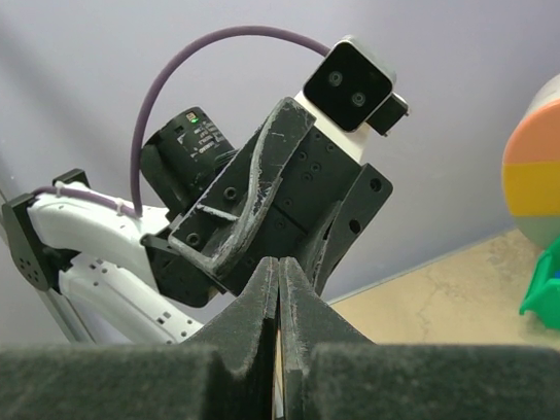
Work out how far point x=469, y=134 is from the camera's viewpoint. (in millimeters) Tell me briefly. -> Roughly 763mm from the viewpoint.
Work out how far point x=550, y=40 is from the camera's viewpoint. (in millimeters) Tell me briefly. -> Roughly 730mm from the viewpoint.
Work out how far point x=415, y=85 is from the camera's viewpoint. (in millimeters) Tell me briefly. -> Roughly 723mm from the viewpoint.
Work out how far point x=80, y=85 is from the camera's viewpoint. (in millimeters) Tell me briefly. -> Roughly 658mm from the viewpoint.
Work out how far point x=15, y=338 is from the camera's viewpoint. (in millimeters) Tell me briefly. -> Roughly 879mm from the viewpoint.
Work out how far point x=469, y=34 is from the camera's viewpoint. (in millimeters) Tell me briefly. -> Roughly 710mm from the viewpoint.
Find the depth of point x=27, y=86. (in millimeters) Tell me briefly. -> Approximately 649mm.
